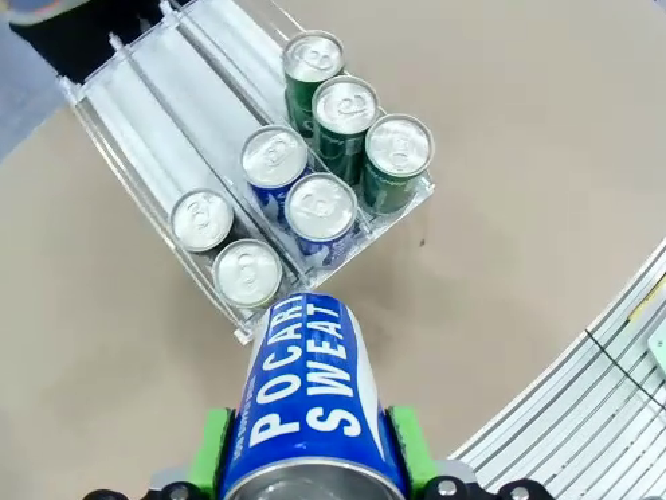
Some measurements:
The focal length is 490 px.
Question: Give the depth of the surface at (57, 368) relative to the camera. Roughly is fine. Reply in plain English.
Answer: The distance from the camera to the surface at (57, 368) is 46 cm.

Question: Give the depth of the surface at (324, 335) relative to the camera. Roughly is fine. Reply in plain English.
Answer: The distance from the camera to the surface at (324, 335) is 16 cm.

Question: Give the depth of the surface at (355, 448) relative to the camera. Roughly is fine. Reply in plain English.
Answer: The distance from the camera to the surface at (355, 448) is 11 cm.

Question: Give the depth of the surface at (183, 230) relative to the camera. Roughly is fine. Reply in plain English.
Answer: The distance from the camera to the surface at (183, 230) is 37 cm.

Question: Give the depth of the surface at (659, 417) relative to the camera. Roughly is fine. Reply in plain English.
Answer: The distance from the camera to the surface at (659, 417) is 58 cm.

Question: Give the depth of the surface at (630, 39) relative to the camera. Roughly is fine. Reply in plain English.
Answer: The distance from the camera to the surface at (630, 39) is 55 cm.

